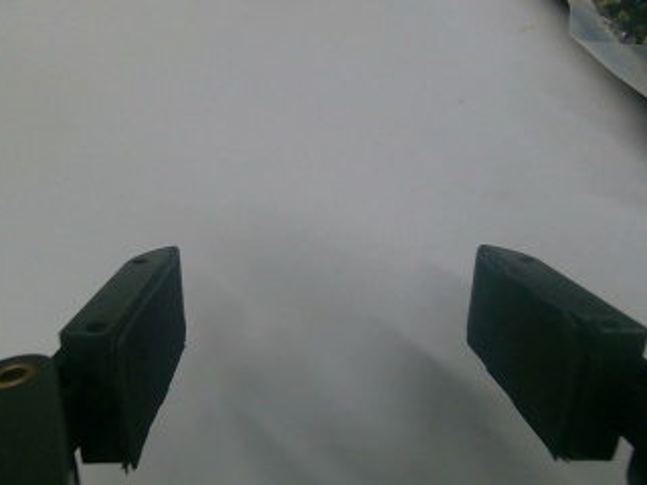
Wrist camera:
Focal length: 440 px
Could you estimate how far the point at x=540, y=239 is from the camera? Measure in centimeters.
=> about 14.2 centimeters
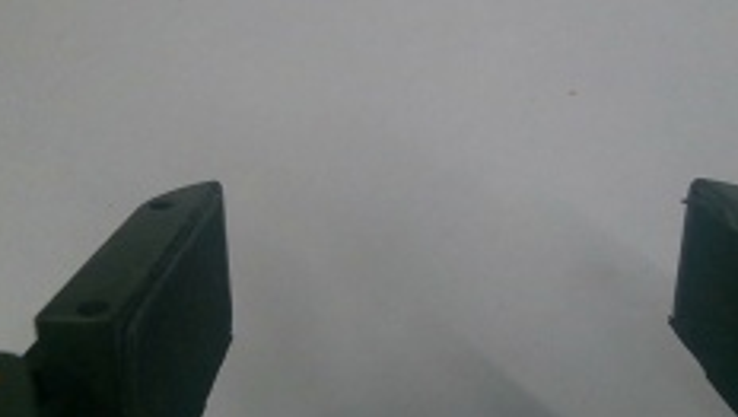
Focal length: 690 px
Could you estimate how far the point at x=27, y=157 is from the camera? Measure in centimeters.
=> about 15.7 centimeters
